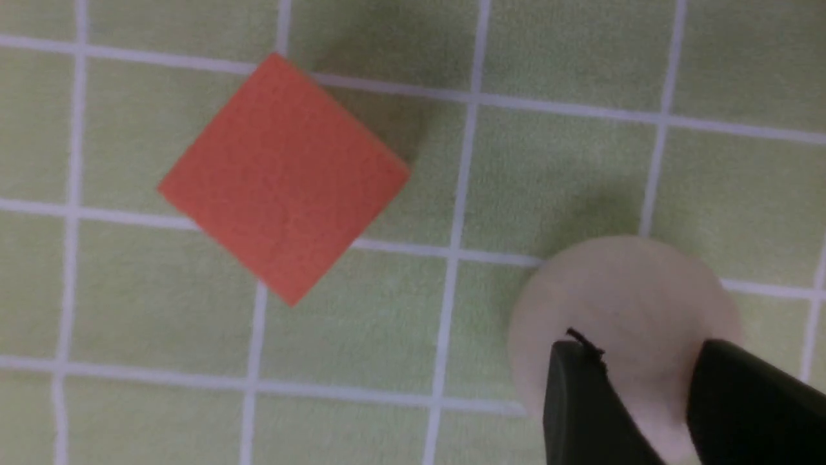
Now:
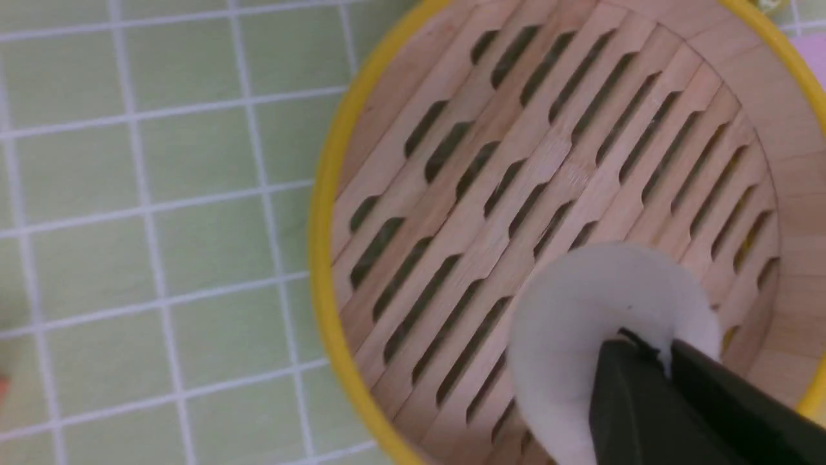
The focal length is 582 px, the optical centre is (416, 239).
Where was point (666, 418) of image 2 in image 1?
on the gripper
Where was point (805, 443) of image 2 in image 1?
on the gripper
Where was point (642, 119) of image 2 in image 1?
out of view
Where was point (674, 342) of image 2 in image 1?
on the gripper
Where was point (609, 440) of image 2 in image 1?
on the gripper
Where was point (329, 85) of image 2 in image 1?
out of view
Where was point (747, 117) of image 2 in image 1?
out of view
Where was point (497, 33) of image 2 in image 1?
out of view
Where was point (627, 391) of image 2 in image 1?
on the gripper
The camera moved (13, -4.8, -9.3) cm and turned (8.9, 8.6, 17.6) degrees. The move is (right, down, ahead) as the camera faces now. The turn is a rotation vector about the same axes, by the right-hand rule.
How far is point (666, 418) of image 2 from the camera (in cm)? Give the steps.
Same point in image 1: it moves with the camera, so can't triangulate
Estimated depth ≈ 8.8 cm
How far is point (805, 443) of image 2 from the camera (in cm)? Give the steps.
Same point in image 1: it moves with the camera, so can't triangulate
Estimated depth ≈ 7.7 cm
